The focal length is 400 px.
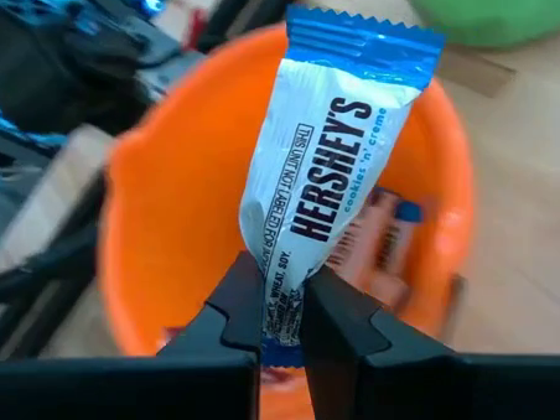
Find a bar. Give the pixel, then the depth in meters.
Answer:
(316, 192), 0.087 meters

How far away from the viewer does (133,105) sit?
328 mm

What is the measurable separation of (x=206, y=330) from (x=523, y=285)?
218 millimetres

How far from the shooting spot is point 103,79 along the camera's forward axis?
0.288m

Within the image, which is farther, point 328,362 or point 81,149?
point 81,149

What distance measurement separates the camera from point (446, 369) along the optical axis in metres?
0.039

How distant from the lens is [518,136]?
0.252 m

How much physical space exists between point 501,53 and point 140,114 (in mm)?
271

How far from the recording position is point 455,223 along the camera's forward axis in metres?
0.120

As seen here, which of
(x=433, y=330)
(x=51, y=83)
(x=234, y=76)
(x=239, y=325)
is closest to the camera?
(x=239, y=325)

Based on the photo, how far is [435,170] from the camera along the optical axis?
131mm

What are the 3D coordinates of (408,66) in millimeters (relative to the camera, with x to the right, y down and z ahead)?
(27, -31, 88)

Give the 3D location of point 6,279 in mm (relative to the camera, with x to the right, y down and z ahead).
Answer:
(-239, 61, 336)

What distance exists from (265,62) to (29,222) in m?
0.439

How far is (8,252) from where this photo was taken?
19.42 inches

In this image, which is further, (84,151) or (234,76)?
(84,151)

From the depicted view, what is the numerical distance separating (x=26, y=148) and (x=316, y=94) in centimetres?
156.7

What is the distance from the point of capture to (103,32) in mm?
306
